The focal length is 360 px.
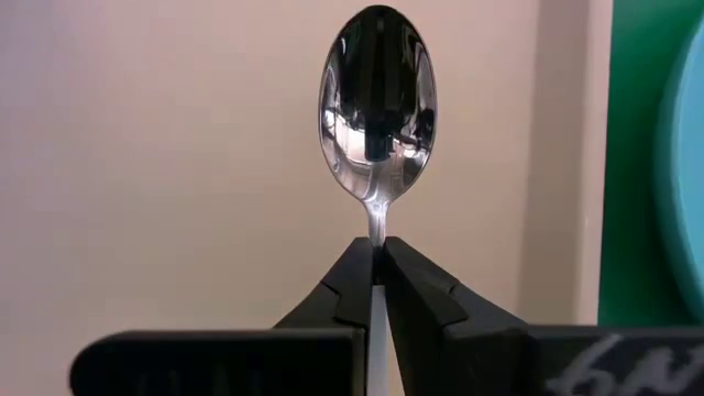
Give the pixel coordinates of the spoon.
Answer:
(377, 105)

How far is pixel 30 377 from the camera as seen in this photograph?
0.200 metres

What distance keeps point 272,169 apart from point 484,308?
0.534 ft

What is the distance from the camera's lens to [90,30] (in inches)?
8.87

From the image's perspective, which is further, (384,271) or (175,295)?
(175,295)

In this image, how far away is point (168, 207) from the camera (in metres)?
0.211

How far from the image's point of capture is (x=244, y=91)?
214 millimetres

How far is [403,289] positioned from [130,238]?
0.193m

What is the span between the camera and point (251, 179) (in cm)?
20.9

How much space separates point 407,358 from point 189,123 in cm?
19.1

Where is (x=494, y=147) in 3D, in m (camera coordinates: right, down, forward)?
(0.080, -0.025, 0.197)

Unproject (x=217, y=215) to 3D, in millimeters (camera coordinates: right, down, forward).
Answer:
(-78, 13, 209)

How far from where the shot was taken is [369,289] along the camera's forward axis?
73 millimetres

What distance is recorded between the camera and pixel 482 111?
20.0 cm

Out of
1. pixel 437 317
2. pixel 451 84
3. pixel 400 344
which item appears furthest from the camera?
pixel 451 84

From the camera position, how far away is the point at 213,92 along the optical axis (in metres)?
0.215

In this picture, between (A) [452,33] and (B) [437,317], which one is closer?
(B) [437,317]

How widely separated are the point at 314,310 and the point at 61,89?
9.89 inches
